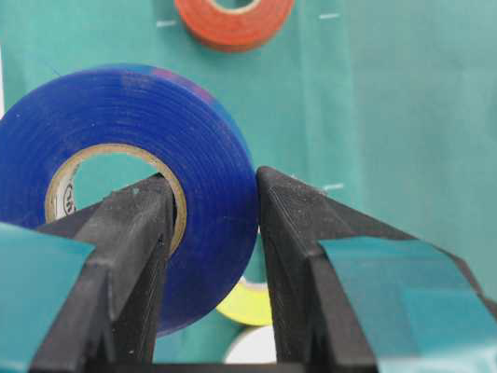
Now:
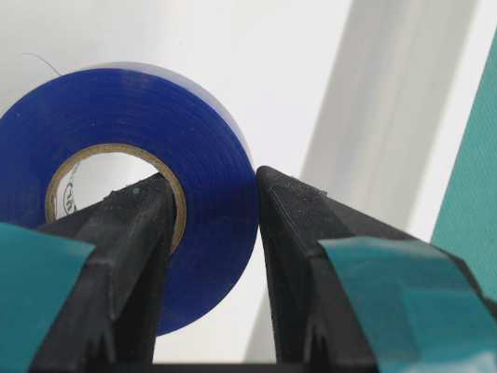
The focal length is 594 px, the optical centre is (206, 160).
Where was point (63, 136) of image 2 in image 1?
moved
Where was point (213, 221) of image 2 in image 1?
moved
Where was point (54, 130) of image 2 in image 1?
moved
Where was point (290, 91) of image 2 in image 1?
out of view
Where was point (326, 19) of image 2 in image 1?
out of view
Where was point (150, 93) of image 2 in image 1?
moved
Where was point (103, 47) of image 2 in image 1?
out of view
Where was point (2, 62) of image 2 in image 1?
out of view
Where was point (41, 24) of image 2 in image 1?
out of view
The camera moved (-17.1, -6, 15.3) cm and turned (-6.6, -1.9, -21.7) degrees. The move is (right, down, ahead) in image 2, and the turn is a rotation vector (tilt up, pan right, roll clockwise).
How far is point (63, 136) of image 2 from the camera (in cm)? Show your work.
In image 1: it moved, so can't triangulate
Depth: about 12.8 cm
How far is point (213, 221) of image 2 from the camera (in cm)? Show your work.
In image 1: it moved, so can't triangulate
Depth: about 13.2 cm
